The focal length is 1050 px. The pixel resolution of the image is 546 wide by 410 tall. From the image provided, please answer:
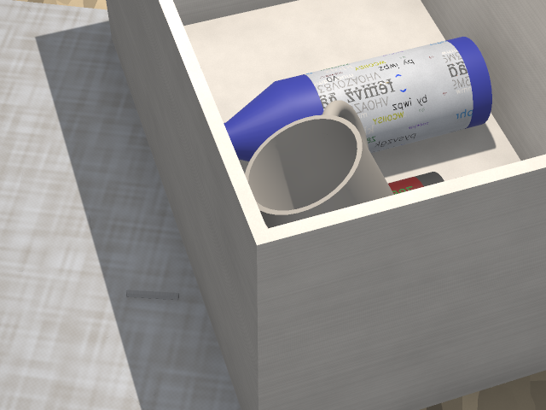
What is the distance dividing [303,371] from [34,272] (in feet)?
0.772

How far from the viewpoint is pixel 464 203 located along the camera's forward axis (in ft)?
1.574

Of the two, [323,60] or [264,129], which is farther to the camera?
[323,60]

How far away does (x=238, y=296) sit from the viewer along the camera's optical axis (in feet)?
1.769

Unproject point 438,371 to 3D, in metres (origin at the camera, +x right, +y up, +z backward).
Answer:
(0.097, -0.097, -0.612)

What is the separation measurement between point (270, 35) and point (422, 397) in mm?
341

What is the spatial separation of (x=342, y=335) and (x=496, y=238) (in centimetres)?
9.3

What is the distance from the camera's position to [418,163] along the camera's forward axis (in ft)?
2.502

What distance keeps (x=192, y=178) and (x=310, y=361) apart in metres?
0.125

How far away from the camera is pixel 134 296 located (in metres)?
0.692

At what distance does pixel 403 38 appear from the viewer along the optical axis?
33.18 inches

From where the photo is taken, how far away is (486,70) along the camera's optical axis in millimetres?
736

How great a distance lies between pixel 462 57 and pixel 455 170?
81 millimetres

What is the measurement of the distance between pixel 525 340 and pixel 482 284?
0.300ft

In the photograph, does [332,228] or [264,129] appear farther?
[264,129]

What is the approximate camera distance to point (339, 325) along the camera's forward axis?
529mm

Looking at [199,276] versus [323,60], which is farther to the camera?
[323,60]

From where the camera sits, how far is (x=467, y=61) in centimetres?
73.6

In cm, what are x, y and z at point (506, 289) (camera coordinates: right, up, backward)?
(12.4, -4.5, -55.9)

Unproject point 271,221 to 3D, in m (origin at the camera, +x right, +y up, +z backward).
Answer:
(-0.001, -0.009, -0.585)

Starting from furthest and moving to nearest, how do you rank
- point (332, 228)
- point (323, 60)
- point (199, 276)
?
1. point (323, 60)
2. point (199, 276)
3. point (332, 228)

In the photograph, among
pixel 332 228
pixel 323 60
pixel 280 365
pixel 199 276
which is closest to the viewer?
pixel 332 228

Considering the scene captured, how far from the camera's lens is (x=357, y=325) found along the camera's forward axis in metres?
0.536
